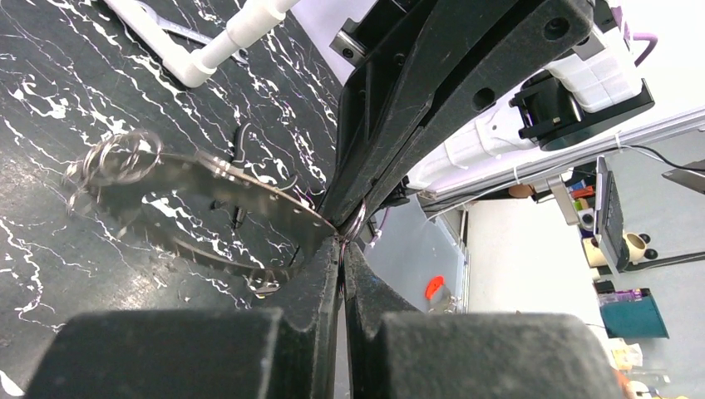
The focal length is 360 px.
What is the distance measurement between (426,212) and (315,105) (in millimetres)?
444

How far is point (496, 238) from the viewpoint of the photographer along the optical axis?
3.118 meters

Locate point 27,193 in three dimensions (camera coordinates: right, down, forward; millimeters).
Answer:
(-275, -8, 306)

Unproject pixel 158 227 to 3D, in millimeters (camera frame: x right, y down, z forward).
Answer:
(-204, 26, 388)

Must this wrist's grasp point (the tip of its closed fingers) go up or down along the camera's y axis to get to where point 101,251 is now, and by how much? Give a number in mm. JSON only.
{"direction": "down", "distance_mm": 28}

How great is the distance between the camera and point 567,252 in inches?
103.07

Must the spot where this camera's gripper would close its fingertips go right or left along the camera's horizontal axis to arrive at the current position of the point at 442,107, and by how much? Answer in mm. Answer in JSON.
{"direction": "right", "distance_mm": 40}

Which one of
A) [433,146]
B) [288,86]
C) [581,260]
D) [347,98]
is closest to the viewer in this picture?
[433,146]

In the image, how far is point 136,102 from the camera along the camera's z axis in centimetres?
41.1

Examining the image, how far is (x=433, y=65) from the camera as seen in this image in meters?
0.134

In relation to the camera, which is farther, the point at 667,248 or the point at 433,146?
the point at 667,248

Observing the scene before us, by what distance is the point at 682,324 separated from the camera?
7.990 feet

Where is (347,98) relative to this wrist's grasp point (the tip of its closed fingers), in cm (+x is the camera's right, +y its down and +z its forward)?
(0.3, -7.1, 3.3)

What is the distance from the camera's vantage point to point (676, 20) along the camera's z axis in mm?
601

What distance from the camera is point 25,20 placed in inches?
13.60

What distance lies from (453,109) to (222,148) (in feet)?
1.344

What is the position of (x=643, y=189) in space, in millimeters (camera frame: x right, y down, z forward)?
(2499, -117, 2985)

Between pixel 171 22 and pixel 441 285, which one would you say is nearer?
pixel 171 22

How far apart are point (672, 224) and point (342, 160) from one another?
143.22 inches

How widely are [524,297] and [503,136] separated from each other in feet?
7.968

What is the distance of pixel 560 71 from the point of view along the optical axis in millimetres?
333

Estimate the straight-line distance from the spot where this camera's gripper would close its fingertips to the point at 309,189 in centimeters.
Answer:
47.1

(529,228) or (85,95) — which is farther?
(529,228)

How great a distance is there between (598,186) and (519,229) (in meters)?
2.494

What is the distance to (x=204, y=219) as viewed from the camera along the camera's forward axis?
437 millimetres

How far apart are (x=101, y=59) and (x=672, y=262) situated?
3.563 metres

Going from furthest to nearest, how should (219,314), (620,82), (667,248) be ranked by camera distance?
(667,248) → (620,82) → (219,314)
